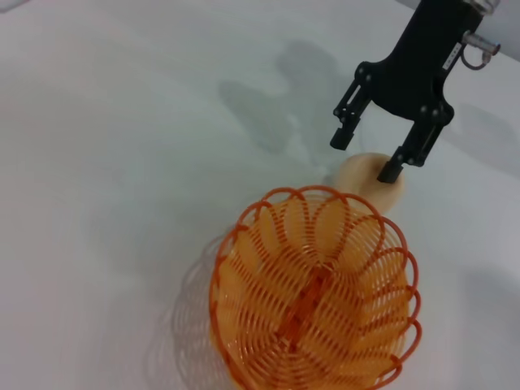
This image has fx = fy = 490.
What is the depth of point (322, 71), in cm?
59.5
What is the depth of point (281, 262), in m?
0.36
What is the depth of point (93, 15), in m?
0.53
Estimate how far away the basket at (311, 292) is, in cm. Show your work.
Real size: about 13.8 cm
Edge pixels: (210, 288), (416, 288)
Apparent size = 416 - 210 = 206 px
Distance = focal length * real size / apparent size = 490 * 13.8 / 206 = 32.8 cm
